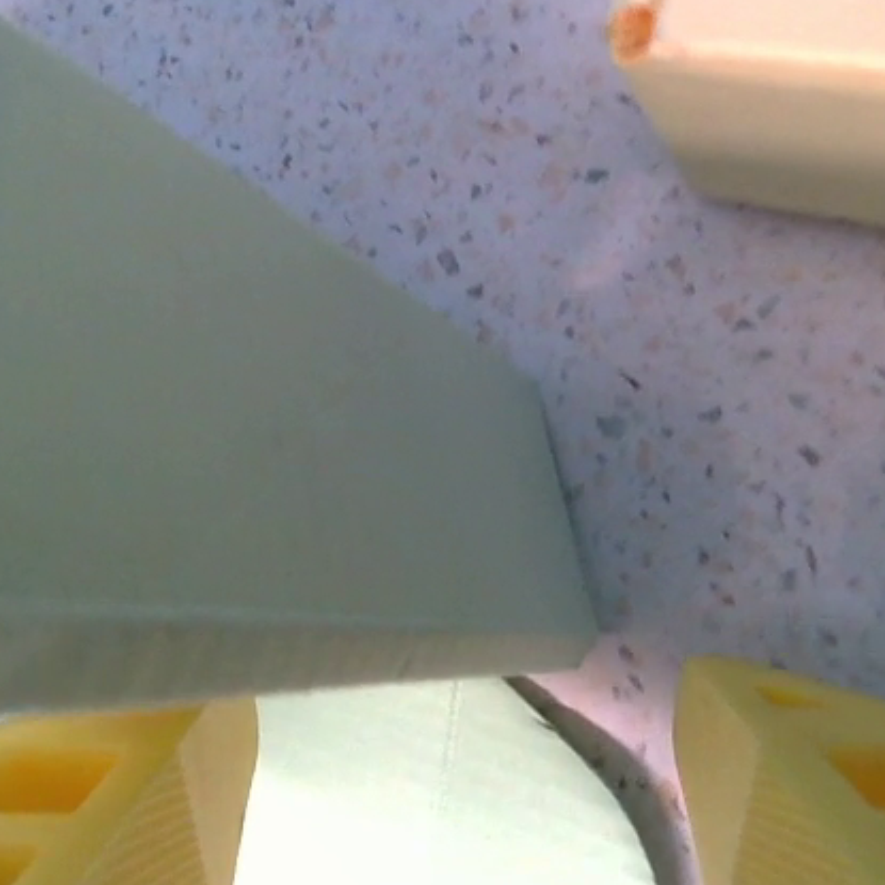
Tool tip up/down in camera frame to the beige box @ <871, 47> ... up
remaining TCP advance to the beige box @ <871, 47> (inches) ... 0.4
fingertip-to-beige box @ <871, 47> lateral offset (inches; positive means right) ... 1.4
